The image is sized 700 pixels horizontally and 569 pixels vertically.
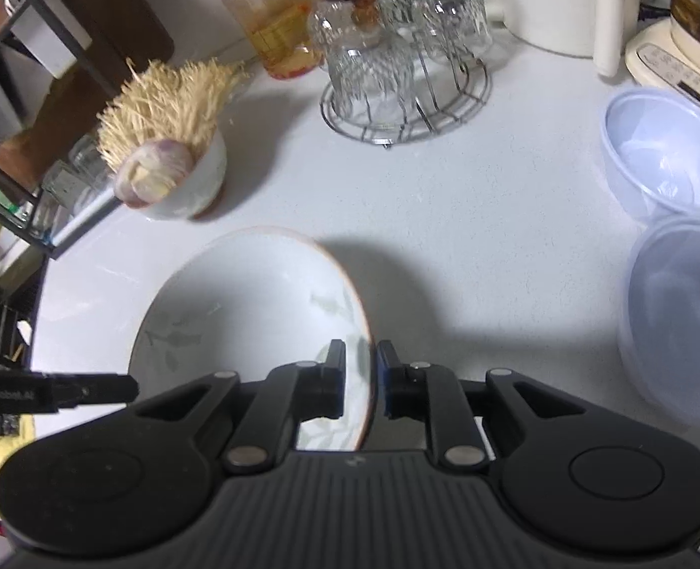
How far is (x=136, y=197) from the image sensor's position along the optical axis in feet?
0.927

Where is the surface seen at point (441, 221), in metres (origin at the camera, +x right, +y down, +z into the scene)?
(0.065, -0.045, 0.254)

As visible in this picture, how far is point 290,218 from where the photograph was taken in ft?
0.998

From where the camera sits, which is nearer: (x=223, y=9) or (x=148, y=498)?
(x=148, y=498)

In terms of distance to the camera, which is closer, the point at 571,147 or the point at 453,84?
the point at 571,147

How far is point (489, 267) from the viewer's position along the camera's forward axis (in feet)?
0.748

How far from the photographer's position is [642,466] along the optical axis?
0.044 metres

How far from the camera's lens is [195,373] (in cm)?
21.2

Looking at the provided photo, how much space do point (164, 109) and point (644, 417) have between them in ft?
1.457

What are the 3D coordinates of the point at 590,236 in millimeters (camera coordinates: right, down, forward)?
(162, -29, 210)

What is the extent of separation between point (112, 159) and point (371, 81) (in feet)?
0.878

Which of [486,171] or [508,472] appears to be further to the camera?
[486,171]

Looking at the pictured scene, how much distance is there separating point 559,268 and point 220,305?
0.706 feet

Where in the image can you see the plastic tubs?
[667,150]

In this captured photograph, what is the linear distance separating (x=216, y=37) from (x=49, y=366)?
503 millimetres

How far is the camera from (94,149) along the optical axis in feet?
1.332

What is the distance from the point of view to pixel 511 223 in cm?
23.5

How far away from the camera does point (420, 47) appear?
23.8 centimetres
